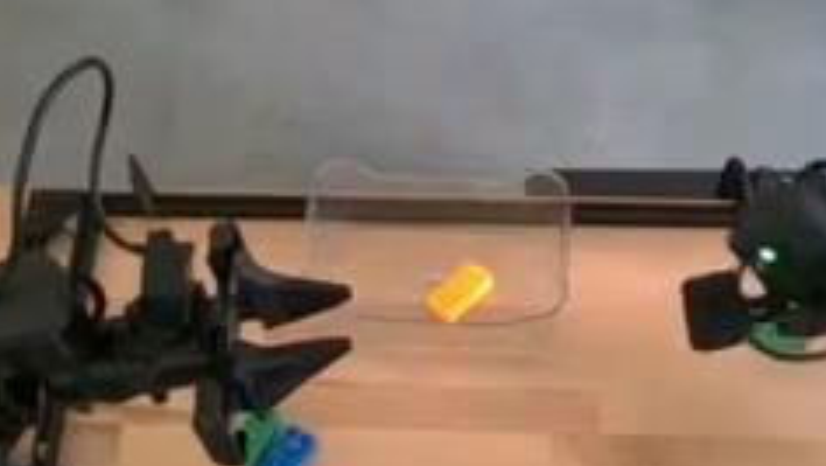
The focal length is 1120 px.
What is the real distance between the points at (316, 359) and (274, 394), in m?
0.038
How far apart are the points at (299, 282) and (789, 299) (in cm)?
38.6
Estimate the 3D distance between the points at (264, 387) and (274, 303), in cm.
6.8
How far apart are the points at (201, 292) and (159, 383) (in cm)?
6.7
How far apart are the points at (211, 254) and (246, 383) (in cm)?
11.5
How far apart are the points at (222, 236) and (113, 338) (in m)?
0.104
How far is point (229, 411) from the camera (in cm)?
71.5
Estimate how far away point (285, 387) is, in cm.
74.4
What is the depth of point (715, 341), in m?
0.910
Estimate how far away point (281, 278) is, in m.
0.767
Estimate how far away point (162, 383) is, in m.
0.750
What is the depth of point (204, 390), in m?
0.693
